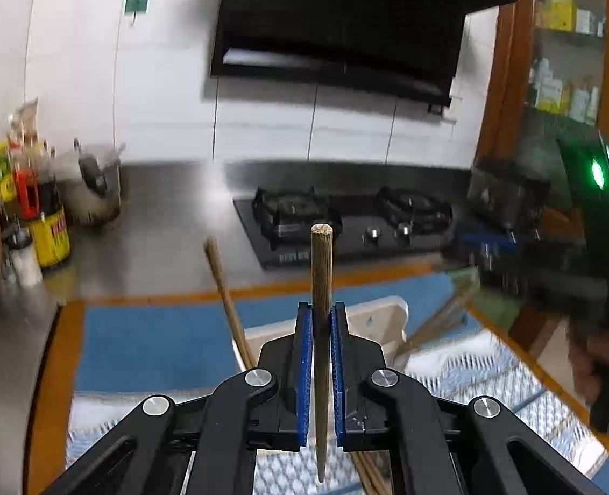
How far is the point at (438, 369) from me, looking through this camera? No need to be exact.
451 millimeters

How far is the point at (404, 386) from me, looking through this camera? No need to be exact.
77 millimeters

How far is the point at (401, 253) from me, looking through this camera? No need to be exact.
847 millimeters

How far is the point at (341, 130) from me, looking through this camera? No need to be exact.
1121 millimeters

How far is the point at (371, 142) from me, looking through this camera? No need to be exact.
1184 millimeters

